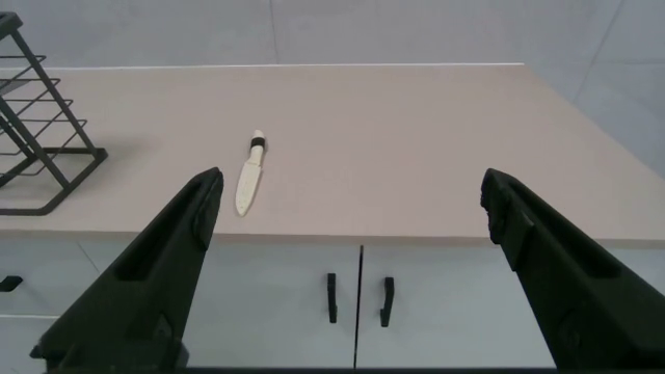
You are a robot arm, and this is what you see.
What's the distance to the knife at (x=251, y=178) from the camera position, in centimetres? 45.7 centimetres, roughly.
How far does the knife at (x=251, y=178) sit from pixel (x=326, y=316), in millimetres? It comes to 253 millimetres.
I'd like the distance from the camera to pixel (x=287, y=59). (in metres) 0.861 metres or so.
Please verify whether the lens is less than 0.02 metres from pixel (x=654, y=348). no
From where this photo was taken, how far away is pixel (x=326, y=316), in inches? Around 21.2 inches.
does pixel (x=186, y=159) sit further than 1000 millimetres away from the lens no
